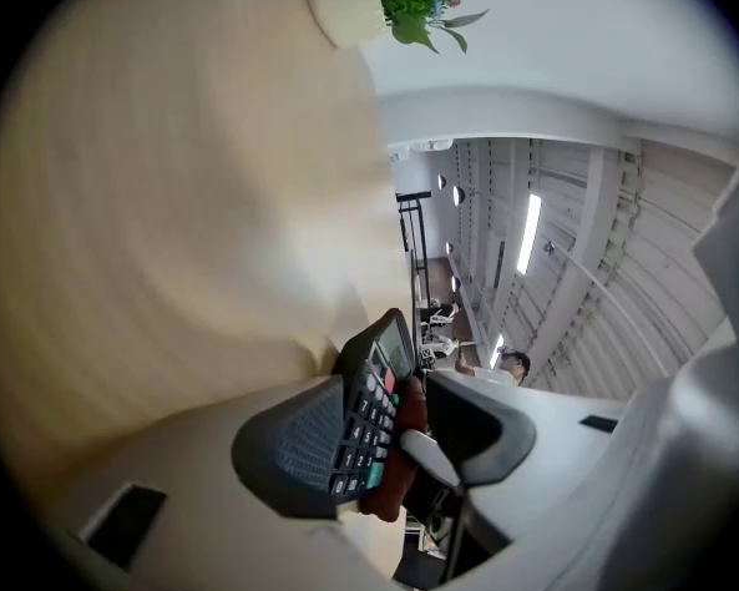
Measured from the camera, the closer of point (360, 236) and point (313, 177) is point (313, 177).
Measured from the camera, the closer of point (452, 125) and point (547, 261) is point (452, 125).
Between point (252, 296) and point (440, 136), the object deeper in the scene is point (440, 136).
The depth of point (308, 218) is 5 inches.
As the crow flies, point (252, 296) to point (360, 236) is 7 inches.
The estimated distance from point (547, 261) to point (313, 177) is 147 inches.
